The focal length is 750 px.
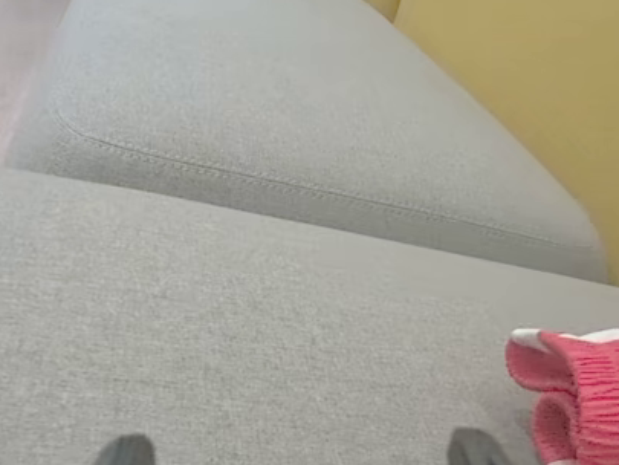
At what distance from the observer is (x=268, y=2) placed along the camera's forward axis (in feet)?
3.673

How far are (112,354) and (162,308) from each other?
42mm

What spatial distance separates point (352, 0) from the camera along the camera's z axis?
1487mm

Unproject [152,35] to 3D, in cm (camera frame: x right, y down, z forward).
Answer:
(-15.9, -19.4, 80.4)

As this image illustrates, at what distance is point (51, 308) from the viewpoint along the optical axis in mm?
291

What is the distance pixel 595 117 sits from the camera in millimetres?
892

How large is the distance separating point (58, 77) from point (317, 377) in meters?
0.501

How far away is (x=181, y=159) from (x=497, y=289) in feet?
0.942

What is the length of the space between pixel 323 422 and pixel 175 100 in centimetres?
44.5

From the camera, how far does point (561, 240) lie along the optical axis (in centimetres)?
71.7

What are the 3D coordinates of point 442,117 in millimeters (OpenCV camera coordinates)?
(144, -122, 858)

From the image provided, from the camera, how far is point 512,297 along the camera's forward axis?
1.418 ft

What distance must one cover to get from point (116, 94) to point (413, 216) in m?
0.269

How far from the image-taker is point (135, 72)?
0.694 meters

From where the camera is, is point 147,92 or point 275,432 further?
point 147,92

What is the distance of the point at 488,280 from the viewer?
1.464ft

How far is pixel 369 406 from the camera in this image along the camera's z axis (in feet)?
0.944

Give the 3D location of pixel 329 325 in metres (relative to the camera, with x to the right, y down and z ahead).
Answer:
(0.009, 0.042, 0.337)

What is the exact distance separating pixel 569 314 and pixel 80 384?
0.291 m
